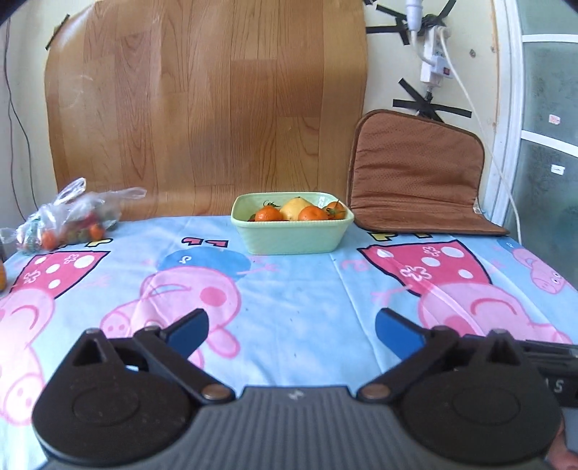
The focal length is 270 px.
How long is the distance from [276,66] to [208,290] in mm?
418

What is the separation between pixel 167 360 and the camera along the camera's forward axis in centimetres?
7.1

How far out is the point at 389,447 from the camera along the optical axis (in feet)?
0.13

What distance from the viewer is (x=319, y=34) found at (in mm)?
402

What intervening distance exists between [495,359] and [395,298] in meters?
0.23

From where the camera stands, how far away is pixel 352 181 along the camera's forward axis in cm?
56.2

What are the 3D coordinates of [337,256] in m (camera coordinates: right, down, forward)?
(0.059, 0.011, 0.375)

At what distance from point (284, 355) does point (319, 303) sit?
0.08 meters

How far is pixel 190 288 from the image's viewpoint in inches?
11.73

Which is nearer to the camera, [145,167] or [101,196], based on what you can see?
[101,196]

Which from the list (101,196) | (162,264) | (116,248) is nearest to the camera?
(162,264)

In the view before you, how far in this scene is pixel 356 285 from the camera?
0.31 m

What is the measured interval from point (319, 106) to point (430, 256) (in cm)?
34.9

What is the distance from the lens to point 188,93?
0.44m

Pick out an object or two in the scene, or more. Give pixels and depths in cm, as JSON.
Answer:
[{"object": "wood-grain sheet", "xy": [205, 109], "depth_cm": 45.9}, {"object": "cartoon-print blue tablecloth", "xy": [307, 307], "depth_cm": 27.5}, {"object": "yellow fruit", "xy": [294, 207], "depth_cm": 39.5}, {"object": "pale green bowl", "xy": [292, 235], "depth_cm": 35.3}, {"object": "brown cushion", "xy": [415, 173], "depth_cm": 55.6}, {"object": "power strip", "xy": [435, 54], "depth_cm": 40.1}]

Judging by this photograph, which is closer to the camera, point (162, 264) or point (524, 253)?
point (162, 264)

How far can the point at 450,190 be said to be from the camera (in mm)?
583

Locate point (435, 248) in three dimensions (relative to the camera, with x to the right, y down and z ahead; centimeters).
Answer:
(23.1, 0.0, 40.5)
